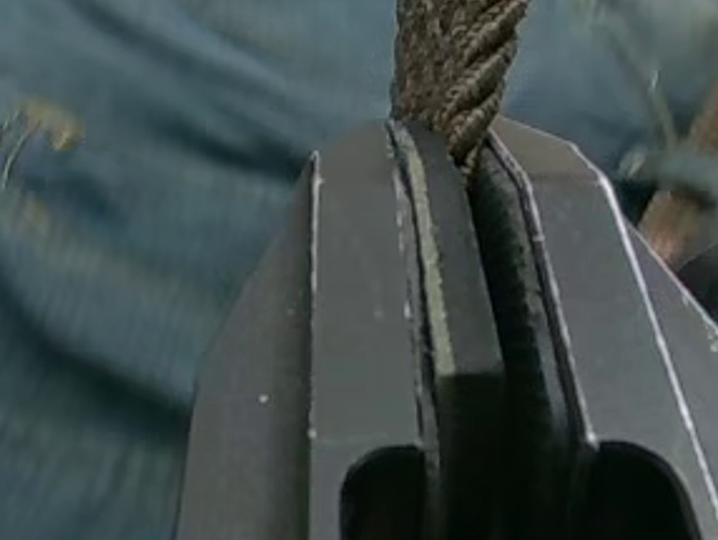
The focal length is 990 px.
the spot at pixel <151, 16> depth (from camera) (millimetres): 299
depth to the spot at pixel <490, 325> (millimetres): 65
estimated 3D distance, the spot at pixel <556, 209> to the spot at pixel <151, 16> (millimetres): 252
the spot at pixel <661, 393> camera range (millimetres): 61
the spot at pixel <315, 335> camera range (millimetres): 63
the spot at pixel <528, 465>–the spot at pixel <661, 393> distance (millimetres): 9
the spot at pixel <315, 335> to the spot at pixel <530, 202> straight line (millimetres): 19
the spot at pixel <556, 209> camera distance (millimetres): 70
